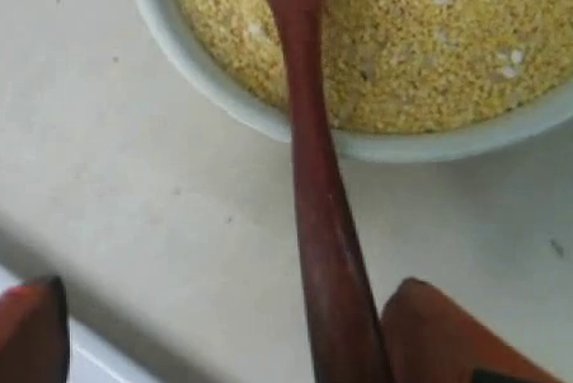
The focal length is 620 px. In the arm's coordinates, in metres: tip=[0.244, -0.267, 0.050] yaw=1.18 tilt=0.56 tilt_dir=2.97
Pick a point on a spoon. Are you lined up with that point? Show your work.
Spoon: pixel (324, 223)
Going straight down, the gripper lands at: (260, 306)
Offset right in the image ≈ 0.017 m
Offset up in the image ≈ 0.018 m
Image right, in the arm's axes = (cos(yaw), sin(yaw)) = (cos(1.18), sin(1.18)) = (0.381, 0.925)
Image up, in the arm's axes = (-sin(yaw), cos(yaw)) = (-0.925, 0.381)
Move = offset right · image right + offset up · image up = 0.017 · (0.381, 0.925) + 0.018 · (-0.925, 0.381) = (-0.010, 0.023) m
Goal = tip + move = (0.244, -0.267) + (-0.010, 0.023) = (0.234, -0.244) m
Length of the move = √((-0.010)² + 0.023²) = 0.025 m
Lined up (within 0.02 m)? 0.025 ≥ 0.02, so no
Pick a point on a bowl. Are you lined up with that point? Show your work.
Bowl: pixel (205, 69)
Going straight down, the gripper lands at: (260, 306)
Offset right in the image ≈ -0.008 m
Offset up in the image ≈ 0.054 m
Image right, in the arm's axes = (cos(yaw), sin(yaw)) = (cos(1.18), sin(1.18)) = (0.381, 0.925)
Image up, in the arm's axes = (-sin(yaw), cos(yaw)) = (-0.925, 0.381)
Move = offset right · image right + offset up · image up = -0.008 · (0.381, 0.925) + 0.054 · (-0.925, 0.381) = (-0.053, 0.013) m
Goal = tip + move = (0.244, -0.267) + (-0.053, 0.013) = (0.191, -0.254) m
Length of the move = √((-0.053)² + 0.013²) = 0.055 m
Lined up (within 0.02 m)? 0.055 ≥ 0.02, so no
